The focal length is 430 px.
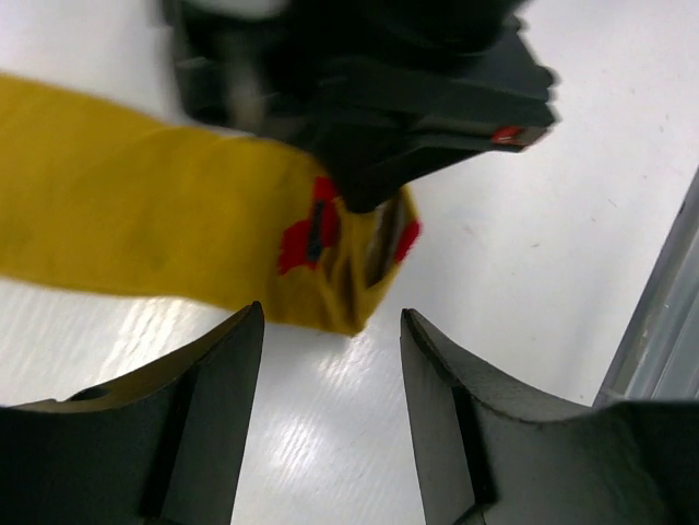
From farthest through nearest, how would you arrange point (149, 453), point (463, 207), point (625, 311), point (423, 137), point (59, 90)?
point (625, 311)
point (463, 207)
point (59, 90)
point (423, 137)
point (149, 453)

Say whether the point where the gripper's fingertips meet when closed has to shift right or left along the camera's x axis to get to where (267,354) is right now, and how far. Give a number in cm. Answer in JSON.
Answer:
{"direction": "left", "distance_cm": 3.3}

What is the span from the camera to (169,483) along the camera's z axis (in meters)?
0.075

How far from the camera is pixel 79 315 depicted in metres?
0.190

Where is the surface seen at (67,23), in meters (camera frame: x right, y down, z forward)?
(-0.121, -0.104, 0.183)

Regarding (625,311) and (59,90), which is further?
(625,311)

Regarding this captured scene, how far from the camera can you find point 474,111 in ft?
0.328

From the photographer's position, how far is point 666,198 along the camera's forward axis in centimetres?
24.7

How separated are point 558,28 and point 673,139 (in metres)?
0.095

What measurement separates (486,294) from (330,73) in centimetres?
17.7

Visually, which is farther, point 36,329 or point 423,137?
point 36,329

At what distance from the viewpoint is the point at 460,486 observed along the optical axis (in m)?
0.073

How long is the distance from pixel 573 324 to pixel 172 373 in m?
0.224

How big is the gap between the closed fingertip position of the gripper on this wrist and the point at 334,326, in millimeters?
52

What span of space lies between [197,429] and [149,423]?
0.074 feet

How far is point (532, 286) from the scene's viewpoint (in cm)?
23.3

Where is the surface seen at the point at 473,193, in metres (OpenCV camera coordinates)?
(0.066, -0.038, 0.223)

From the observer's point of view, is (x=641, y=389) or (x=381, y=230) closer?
(x=381, y=230)

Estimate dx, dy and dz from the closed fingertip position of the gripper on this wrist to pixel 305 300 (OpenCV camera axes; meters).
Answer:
(-0.014, -0.001, 0.050)

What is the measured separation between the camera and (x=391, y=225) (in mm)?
204

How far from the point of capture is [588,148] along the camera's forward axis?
0.771 feet

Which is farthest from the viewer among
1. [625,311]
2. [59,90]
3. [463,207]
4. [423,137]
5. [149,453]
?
[625,311]

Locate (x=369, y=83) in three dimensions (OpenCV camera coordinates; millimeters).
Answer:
(4, -35, 83)

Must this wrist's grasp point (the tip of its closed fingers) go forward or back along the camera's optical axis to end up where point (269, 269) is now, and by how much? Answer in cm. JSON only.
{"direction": "forward", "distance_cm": 4.4}

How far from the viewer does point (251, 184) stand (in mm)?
188

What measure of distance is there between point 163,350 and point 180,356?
112 millimetres

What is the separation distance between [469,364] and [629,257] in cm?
20.4
